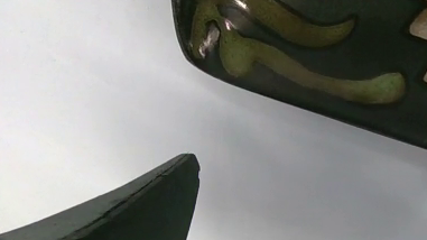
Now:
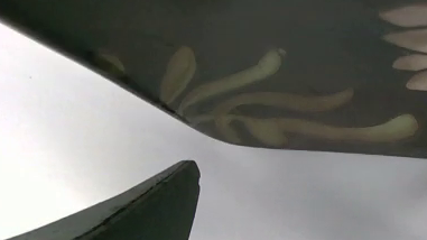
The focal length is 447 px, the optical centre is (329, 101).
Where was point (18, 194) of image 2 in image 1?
[57, 184]
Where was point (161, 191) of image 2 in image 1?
on the gripper
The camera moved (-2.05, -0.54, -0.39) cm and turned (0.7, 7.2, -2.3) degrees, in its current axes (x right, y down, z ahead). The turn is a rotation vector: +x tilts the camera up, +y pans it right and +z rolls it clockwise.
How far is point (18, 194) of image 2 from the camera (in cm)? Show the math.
In image 1: (57, 184)
Lens distortion: too large to triangulate
Depth: about 21.8 cm
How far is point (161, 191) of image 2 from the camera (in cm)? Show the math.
In image 1: it moves with the camera, so can't triangulate
Depth: about 11.7 cm
